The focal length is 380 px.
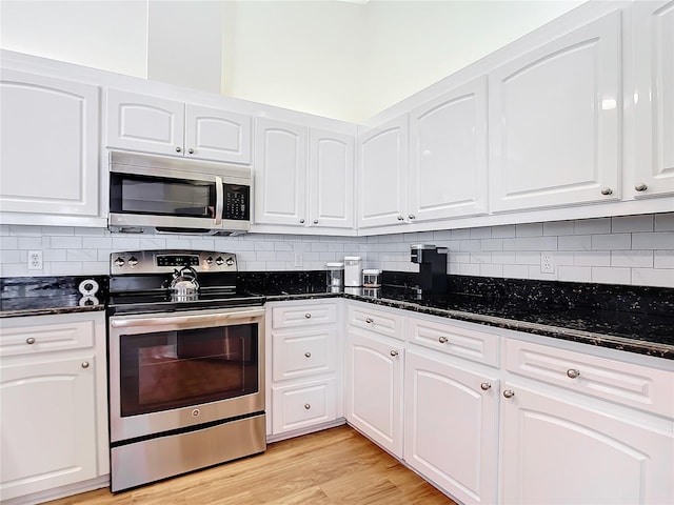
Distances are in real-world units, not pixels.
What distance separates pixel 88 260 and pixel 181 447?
1.21m

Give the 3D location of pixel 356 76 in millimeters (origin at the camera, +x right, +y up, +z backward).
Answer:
(177, 1598, -3471)

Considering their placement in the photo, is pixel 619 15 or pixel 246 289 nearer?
pixel 619 15

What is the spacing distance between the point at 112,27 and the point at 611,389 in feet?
10.5

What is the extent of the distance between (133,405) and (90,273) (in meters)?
0.88

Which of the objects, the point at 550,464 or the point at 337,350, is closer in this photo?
the point at 550,464

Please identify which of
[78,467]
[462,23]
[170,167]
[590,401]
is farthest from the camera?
[462,23]

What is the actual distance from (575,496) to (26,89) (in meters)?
2.87

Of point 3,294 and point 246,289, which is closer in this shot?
point 3,294

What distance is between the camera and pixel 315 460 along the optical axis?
2.16 m

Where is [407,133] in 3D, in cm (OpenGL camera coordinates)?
(44, 74, -238)

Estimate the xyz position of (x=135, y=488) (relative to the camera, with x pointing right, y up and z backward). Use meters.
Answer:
(-1.00, -1.17, -1.89)

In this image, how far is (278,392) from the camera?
2.33 m

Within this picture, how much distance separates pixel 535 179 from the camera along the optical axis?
1676 mm

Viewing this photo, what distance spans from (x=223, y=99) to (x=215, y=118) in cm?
13

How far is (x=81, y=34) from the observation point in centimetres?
237

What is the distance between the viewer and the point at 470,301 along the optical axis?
2086 millimetres

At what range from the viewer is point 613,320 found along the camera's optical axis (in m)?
1.46

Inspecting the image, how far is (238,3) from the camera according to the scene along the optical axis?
9.46ft

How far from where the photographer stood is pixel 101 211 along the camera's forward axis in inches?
81.0

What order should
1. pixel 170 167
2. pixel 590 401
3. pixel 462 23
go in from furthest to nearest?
pixel 462 23, pixel 170 167, pixel 590 401

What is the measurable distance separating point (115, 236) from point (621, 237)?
2.71m

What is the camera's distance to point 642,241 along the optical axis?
1644 millimetres
